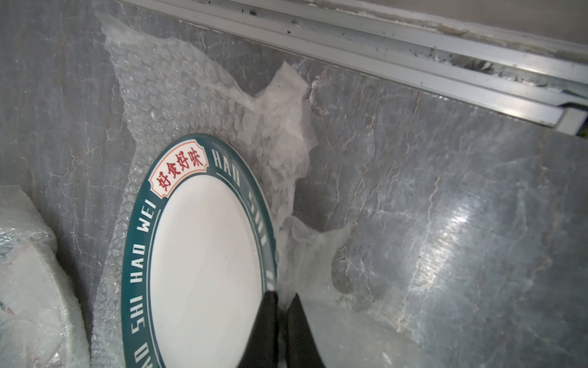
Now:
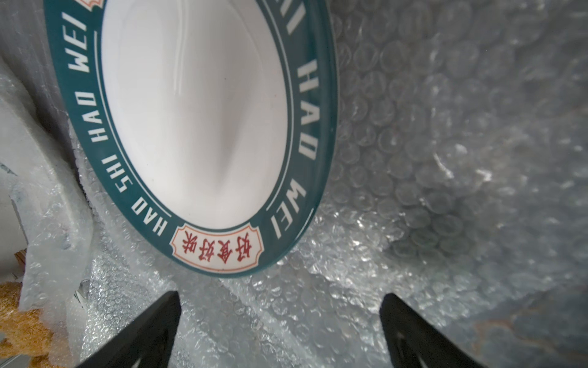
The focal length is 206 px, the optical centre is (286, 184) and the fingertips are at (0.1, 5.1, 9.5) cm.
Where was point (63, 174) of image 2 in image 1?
[74, 312]
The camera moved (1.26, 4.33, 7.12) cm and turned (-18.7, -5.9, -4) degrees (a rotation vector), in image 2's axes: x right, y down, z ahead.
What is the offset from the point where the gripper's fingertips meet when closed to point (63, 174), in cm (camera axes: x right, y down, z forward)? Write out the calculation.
In image 1: (74, 312)
Lens distortion: small
With the camera's turn undone = (74, 312) rotated by (18.7, 5.9, 4) degrees = (129, 215)
Disparity in x = 129 - 63 = 66 px
Pixels from centre = 129 - 286 = -157 px
Depth = (focal length * move right - pixels from centre * move ahead) / disparity = (206 * 1.26 - (-157) * 7.12) / 66 = (259.56 - (-1117.84)) / 66 = 1377.4 / 66 = 20.9 cm
Right of the camera = (x - centre x) * depth / focal length = (63 - 286) * 20.9 / 206 = -22.6 cm
Down from the camera = (y - centre y) * depth / focal length = (174 - 184) * 20.9 / 206 = -1.0 cm
Offset = (right, down, depth) - fingertips = (-22.6, -1.0, 20.9) - (0.1, 5.1, 9.5) = (-22.7, -6.1, 11.4) cm
Between the fingers? no
